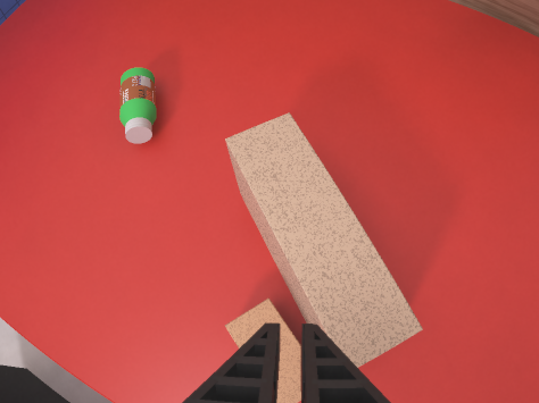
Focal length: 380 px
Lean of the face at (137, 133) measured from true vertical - 1 degree
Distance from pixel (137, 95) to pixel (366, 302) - 32.3 centimetres
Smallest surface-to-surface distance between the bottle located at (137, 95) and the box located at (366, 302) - 12.1 centimetres
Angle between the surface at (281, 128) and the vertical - 90 degrees
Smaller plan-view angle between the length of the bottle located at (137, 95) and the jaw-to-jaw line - 74 degrees
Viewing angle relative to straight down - 26 degrees
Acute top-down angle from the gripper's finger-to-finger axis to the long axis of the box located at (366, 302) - 62 degrees
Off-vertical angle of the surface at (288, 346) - 90 degrees
